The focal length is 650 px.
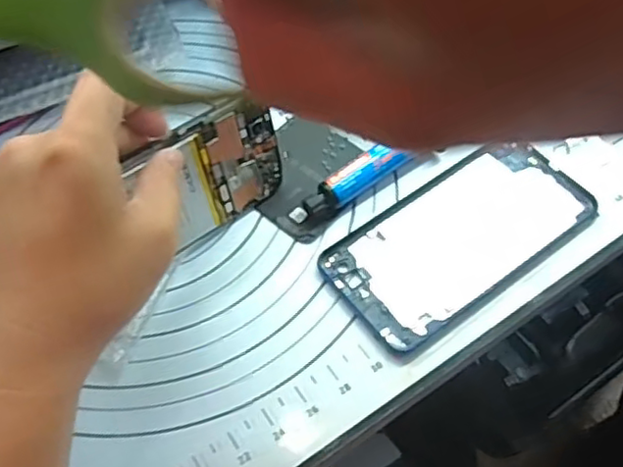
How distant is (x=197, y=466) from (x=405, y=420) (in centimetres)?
50.7

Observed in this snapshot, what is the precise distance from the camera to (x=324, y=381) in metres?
0.327

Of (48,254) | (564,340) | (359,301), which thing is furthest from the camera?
(564,340)

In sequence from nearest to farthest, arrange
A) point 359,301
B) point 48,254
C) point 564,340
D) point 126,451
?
point 48,254, point 126,451, point 359,301, point 564,340

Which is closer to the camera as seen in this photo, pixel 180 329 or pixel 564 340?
pixel 180 329

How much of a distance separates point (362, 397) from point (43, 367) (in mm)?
155

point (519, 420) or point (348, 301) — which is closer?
point (348, 301)

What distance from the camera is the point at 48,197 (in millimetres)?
243

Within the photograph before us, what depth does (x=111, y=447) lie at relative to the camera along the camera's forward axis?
0.309 m

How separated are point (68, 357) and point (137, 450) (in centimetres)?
8.8

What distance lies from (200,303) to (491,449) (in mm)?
561

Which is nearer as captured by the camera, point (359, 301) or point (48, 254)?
point (48, 254)

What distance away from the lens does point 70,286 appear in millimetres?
242

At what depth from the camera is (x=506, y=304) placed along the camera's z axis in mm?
344

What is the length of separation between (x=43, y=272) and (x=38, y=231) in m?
0.016

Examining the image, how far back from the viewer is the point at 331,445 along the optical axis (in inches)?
12.25

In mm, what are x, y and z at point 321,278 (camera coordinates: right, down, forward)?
(5, 25, 358)

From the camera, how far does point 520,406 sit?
0.769 m

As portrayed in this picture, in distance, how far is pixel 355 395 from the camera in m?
0.323

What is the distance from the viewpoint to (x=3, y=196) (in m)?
0.251

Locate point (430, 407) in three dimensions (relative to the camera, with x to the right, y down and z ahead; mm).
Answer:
(141, 207, 776)

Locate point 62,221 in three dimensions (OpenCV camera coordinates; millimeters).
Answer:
(-95, -5, 242)

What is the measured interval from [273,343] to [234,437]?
5.3cm
